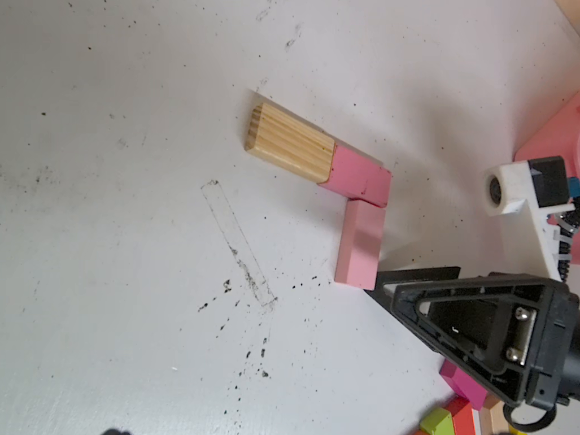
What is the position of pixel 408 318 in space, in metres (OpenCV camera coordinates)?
(0.078, 0.062, 0.239)

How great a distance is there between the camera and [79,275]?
0.648 feet

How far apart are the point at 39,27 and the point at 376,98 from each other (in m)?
0.228

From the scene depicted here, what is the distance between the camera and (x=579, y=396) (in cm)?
23.2

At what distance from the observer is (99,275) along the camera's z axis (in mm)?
202

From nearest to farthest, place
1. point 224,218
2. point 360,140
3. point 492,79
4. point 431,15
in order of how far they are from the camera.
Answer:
1. point 224,218
2. point 360,140
3. point 431,15
4. point 492,79

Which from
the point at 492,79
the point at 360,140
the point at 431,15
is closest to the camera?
the point at 360,140

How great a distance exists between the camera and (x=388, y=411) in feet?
1.005

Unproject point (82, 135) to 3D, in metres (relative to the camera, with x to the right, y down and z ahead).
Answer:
(-0.105, -0.038, 0.202)

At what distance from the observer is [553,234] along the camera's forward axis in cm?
25.0

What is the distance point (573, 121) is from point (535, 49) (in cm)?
11.4

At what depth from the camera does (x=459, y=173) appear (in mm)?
372

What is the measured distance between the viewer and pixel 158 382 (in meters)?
0.214

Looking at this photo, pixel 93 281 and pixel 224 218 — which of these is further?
pixel 224 218

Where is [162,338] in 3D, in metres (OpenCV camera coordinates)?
(-0.071, 0.065, 0.216)

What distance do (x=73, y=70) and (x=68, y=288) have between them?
0.339 feet

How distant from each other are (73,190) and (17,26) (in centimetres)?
7.5

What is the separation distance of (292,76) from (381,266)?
15.6 cm

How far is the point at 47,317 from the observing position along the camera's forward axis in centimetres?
18.9

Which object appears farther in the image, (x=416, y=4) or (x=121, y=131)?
(x=416, y=4)

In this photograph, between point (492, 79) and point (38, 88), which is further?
point (492, 79)

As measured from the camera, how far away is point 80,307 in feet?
0.646

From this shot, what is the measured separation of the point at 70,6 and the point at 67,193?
89mm
